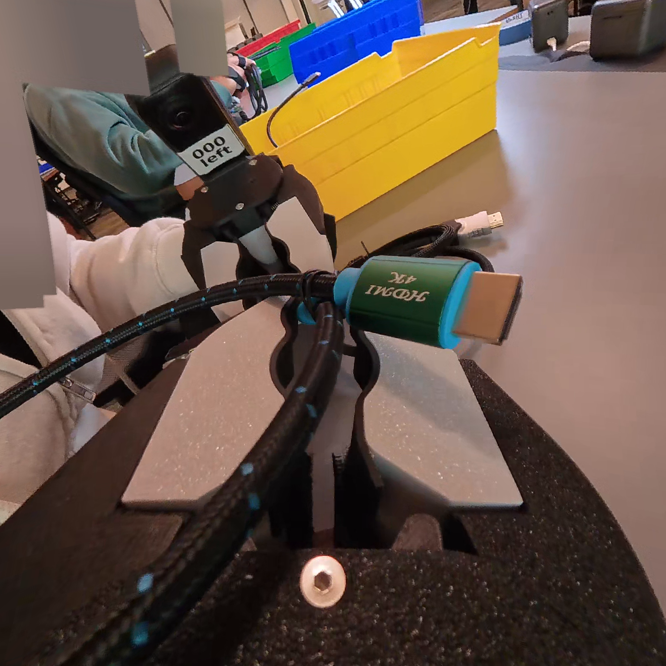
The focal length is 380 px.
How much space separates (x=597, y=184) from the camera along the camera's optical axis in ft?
0.991

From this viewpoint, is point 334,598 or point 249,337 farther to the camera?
point 249,337

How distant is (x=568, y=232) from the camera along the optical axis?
27.6 cm

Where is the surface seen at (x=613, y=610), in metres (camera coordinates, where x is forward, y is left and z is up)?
(0.053, -0.038, -0.037)

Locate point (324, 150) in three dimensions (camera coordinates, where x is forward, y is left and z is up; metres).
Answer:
(0.374, 0.009, 0.183)

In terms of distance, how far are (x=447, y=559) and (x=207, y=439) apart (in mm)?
46

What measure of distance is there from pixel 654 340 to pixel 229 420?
0.221m

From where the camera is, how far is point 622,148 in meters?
0.324

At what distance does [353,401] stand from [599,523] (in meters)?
0.183

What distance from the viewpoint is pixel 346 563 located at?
0.053m

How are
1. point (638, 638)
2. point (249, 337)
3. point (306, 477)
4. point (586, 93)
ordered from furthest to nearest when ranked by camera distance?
point (586, 93)
point (306, 477)
point (249, 337)
point (638, 638)

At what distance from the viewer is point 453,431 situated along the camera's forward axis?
0.077 metres

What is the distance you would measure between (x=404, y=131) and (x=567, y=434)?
0.341 meters

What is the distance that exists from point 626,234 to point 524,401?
15.1 cm

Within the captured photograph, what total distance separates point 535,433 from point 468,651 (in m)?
0.044

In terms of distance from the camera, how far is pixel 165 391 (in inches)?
3.33

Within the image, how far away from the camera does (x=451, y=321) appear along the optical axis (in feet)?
0.252

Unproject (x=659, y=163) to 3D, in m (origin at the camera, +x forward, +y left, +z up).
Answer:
(0.291, -0.251, 0.131)

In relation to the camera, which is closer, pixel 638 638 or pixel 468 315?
pixel 638 638

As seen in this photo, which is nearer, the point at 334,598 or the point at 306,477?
the point at 334,598

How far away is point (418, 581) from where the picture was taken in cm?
5.2

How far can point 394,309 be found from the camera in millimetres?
83

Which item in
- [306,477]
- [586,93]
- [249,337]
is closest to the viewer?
[249,337]
